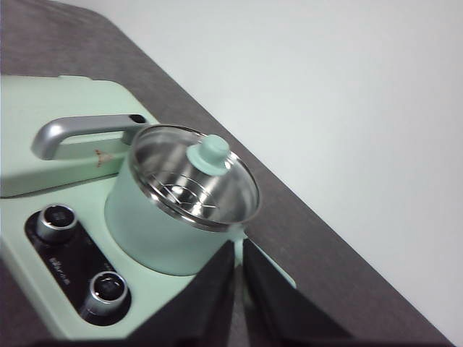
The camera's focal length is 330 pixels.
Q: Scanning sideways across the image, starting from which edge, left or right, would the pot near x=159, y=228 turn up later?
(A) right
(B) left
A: (A)
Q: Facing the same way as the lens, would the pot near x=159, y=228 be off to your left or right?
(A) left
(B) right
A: (A)
